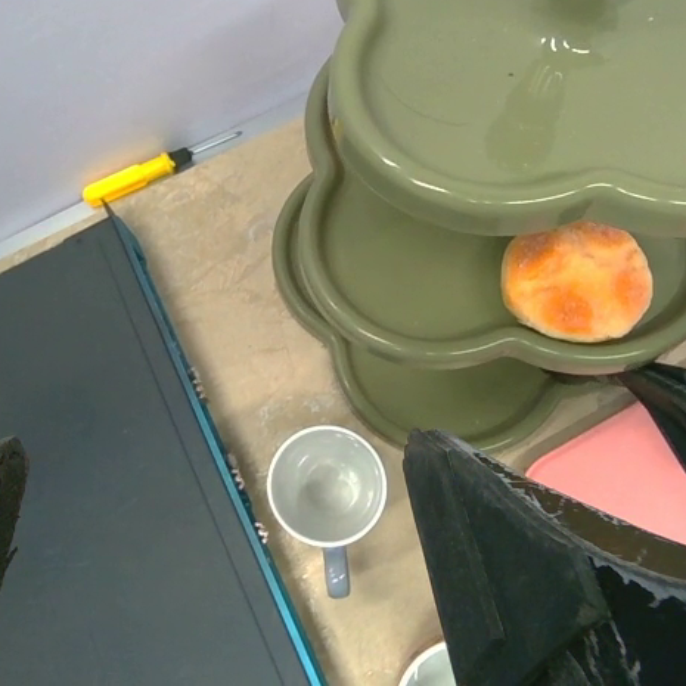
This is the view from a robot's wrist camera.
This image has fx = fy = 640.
Operator: Swinging the camera to the left, is the top tier lost from view later or earlier than the middle of the current shot?
Robot: earlier
Operator: If one sentence says the bun-like sweet is not left of centre and another says the bun-like sweet is not right of centre, which sentence is wrong, the second or the first?
Robot: the second
Operator: If the gripper swept sideways toward the bun-like sweet, which of its sides, right or left, would the gripper reach last, as seen from the camera?
Robot: right
